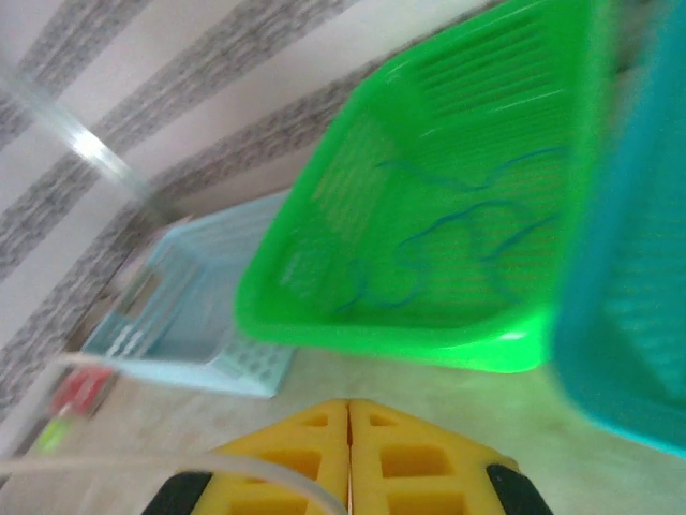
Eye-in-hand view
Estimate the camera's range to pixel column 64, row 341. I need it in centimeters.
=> That's 73.2 centimeters.
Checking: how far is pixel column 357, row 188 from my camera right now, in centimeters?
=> Depth: 45.0 centimeters.
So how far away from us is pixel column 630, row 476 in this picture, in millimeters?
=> Around 206 millimeters.
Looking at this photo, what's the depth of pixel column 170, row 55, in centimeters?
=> It's about 59.5 centimeters away.
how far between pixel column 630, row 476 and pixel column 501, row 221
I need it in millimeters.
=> Roughly 207 millimeters.
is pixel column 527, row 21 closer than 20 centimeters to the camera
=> no
